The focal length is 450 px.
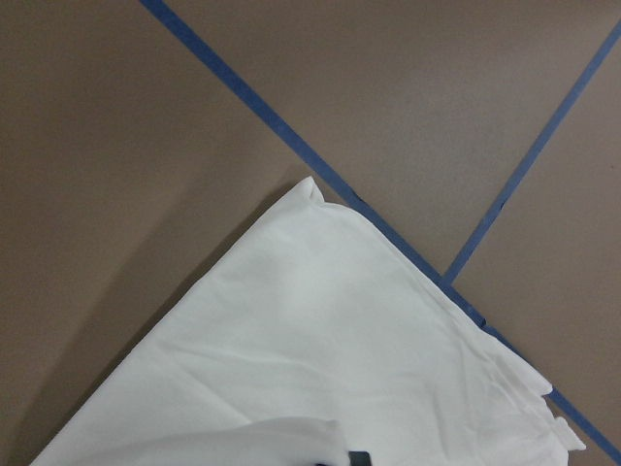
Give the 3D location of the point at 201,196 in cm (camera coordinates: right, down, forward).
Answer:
(-6.7, -2.4, 27.8)

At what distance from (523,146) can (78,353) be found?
348 millimetres

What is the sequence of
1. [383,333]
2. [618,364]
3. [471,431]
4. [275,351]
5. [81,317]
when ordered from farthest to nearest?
[618,364] → [471,431] → [383,333] → [275,351] → [81,317]

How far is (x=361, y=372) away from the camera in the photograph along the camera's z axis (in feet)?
1.034

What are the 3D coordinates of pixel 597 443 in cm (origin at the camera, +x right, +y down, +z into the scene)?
(25.2, 18.3, 39.5)

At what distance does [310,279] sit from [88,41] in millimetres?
193

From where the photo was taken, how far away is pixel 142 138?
26.6cm

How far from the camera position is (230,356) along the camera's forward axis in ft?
0.935

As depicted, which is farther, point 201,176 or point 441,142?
point 441,142

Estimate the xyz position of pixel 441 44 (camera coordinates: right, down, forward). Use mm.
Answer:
(97, -141, 333)

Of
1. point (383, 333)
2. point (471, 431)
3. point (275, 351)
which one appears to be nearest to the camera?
point (275, 351)

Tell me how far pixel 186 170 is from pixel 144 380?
12.8 cm

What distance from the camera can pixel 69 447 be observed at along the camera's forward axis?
256mm

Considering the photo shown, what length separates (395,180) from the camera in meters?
0.322

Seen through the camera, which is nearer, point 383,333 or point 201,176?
point 201,176

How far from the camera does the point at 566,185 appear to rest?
37.6 centimetres

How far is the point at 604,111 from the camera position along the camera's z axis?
1.277ft

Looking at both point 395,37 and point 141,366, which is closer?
point 141,366

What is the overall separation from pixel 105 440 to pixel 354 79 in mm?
276

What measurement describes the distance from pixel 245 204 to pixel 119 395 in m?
0.136

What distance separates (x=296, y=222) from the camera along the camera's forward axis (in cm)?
29.5

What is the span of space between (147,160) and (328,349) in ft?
0.552

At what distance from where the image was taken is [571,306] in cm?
37.9
